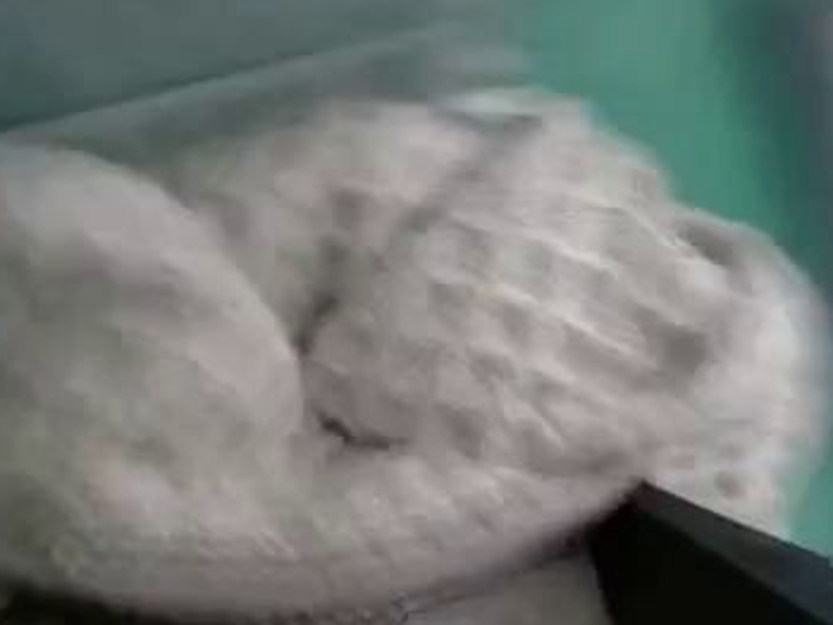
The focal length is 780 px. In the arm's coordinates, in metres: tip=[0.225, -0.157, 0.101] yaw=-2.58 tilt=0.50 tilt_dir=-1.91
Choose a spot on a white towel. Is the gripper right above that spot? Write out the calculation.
White towel: pixel (304, 421)
Going straight down, the gripper lands at: (436, 506)
Offset right in the image: about -0.024 m
Offset up in the image: about 0.015 m
Image right, in the arm's axes = (cos(yaw), sin(yaw)) = (cos(-2.58), sin(-2.58)) = (-0.846, -0.533)
Image up, in the arm's axes = (-sin(yaw), cos(yaw)) = (0.533, -0.846)
Move = offset right * image right + offset up * image up = -0.024 * (-0.846, -0.533) + 0.015 * (0.533, -0.846) = (0.028, 0.000) m
Target = tip + move = (0.225, -0.157) + (0.028, 0.000) = (0.253, -0.157) m
Length of the move = sqrt(0.028^2 + 0.000^2) = 0.028 m
Lined up (within 0.02 m)? 0.028 >= 0.02, so no
